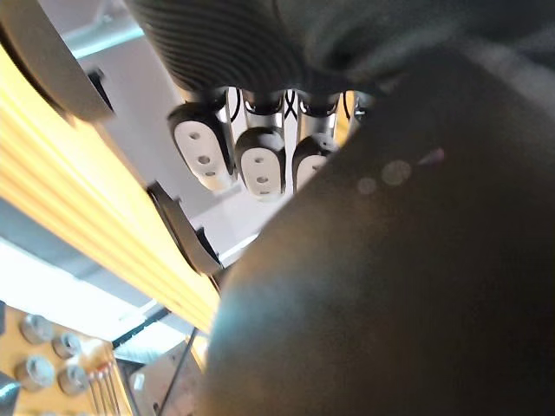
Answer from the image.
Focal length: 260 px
distance from camera to the dark shell near 389,287?
4.8 centimetres.
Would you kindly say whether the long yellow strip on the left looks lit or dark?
It looks brightly lit.
What depth does the camera see pixel 472,153 at?
4.8 centimetres.
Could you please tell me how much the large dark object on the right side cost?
I'm sorry, but the photo can't show what it cost.
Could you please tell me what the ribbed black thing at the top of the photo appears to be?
A ribbed black cover or sleeve.
Tell me the distance between pixel 472,153 and the dark shell near 389,287.
2.9 centimetres.
